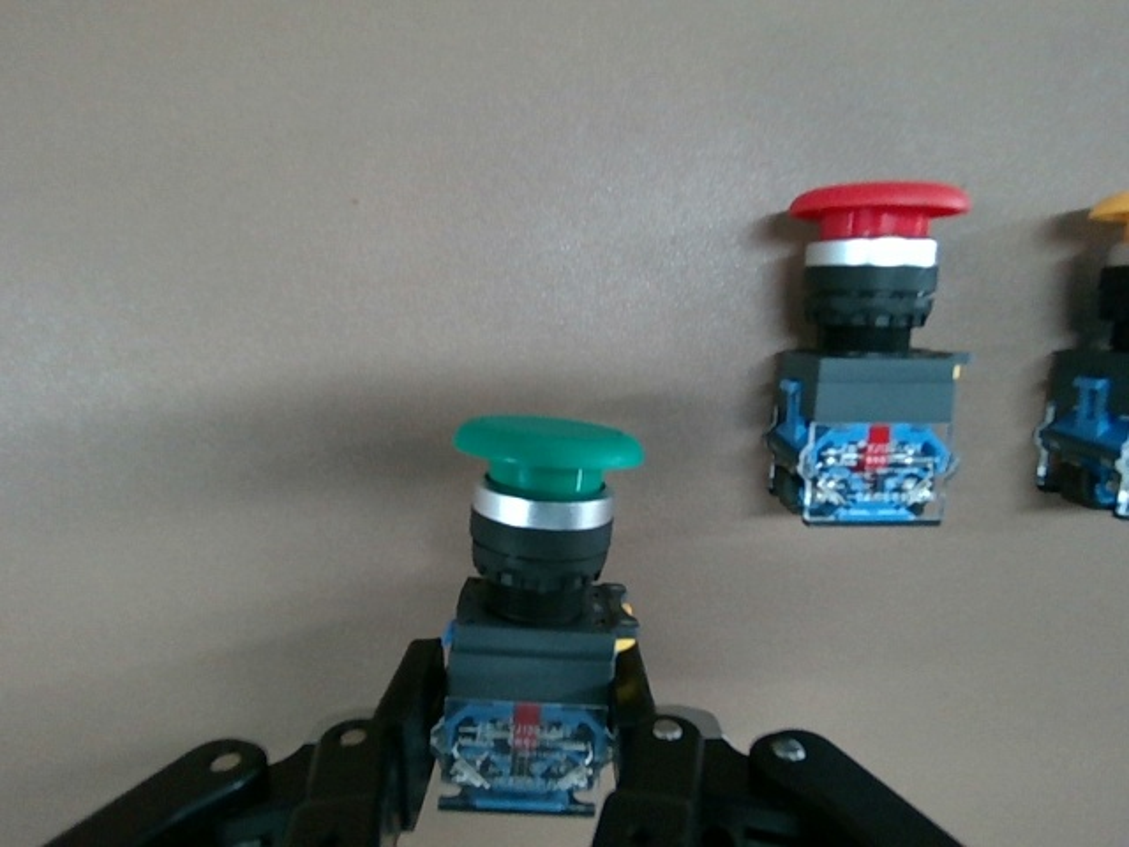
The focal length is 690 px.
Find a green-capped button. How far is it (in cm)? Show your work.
Location: (542, 457)
Endpoints: (461, 451), (634, 466)
Size in pixels = sqrt((634 - 461)**2 + (466 - 451)**2) = 174 px
True size ~ 3.3 cm
Distance from the camera = focal length * true size / size in pixels = 690 * 3.3 / 174 = 13.1 cm
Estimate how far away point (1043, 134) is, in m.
0.173
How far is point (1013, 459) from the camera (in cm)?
18.3
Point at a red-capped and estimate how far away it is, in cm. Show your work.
Location: (856, 210)
Endpoints: (878, 182), (880, 235)
Size in pixels = sqrt((880 - 878)**2 + (235 - 182)**2) = 53 px
True size ~ 1.1 cm
Distance from the camera = focal length * true size / size in pixels = 690 * 1.1 / 53 = 14.3 cm
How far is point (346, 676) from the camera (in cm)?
18.6
